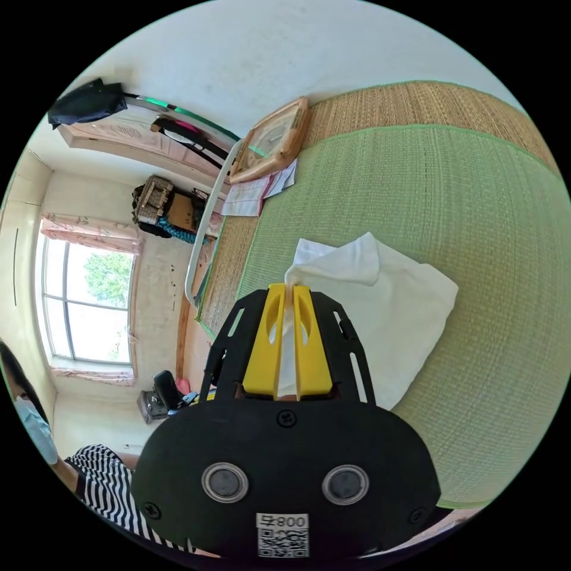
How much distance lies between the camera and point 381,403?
0.21 metres

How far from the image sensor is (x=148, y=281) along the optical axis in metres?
2.09

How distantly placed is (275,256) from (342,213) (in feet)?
0.70

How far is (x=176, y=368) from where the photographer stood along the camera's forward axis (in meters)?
2.73

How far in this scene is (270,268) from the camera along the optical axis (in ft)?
1.52

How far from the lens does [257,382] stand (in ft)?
0.20

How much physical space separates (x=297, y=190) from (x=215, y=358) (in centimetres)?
49.4

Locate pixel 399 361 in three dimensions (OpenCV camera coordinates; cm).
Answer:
(17.8, 11.3, 21.4)

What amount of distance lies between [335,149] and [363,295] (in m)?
0.41

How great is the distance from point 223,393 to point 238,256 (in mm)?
590

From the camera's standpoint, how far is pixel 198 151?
0.73 meters

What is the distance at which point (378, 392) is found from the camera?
0.731 ft

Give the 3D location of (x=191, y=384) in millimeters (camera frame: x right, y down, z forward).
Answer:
(-1807, 1774, 2551)

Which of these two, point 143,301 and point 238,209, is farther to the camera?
point 143,301

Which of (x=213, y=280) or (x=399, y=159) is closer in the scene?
(x=399, y=159)

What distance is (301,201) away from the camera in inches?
16.52

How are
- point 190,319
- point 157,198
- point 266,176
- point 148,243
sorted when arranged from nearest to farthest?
point 266,176
point 157,198
point 148,243
point 190,319

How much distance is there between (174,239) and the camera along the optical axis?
219.1 centimetres

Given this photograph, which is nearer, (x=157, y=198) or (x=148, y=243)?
(x=157, y=198)

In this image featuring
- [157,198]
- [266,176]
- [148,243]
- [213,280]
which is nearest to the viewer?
[266,176]

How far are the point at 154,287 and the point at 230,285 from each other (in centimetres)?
247.8

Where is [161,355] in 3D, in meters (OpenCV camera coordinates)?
(-2.377, 1.235, 2.472)

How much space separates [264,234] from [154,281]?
2.62 meters
